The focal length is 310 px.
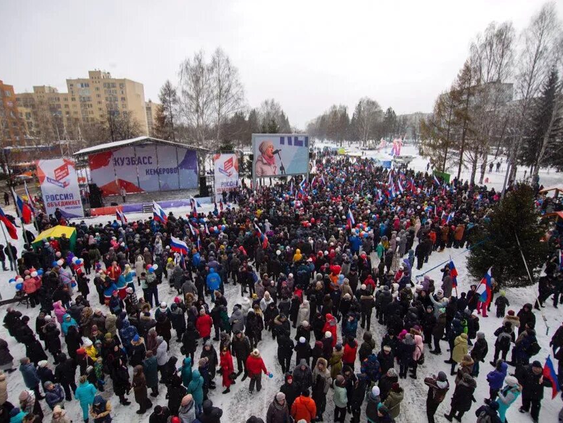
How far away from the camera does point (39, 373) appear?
5764 mm

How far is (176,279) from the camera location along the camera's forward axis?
9.50m

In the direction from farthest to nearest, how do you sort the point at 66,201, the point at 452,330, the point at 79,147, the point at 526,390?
the point at 79,147 > the point at 66,201 > the point at 452,330 > the point at 526,390

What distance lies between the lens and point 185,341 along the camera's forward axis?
22.5 feet

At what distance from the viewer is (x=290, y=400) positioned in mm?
5401

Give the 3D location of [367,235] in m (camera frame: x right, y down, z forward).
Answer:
(3.51, 0.97, 12.48)

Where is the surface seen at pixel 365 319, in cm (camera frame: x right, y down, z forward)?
(234, 301, 857)

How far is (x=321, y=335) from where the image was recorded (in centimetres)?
741

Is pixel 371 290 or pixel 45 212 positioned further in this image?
pixel 45 212

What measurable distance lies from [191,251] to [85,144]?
5273 centimetres

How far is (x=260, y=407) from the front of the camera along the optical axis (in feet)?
20.2

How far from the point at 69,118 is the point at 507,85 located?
82.8m

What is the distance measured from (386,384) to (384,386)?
113 millimetres

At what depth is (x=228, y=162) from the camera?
70.1 feet

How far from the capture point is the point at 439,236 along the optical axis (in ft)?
45.1

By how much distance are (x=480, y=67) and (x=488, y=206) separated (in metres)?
15.0

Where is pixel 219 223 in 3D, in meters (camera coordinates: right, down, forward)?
(-2.95, 0.56, 14.57)

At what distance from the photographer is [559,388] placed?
21.0 ft

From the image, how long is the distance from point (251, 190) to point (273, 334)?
622 inches

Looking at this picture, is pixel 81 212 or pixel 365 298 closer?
pixel 365 298

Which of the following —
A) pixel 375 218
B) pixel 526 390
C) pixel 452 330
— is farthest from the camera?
pixel 375 218

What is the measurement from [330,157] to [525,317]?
41555 millimetres
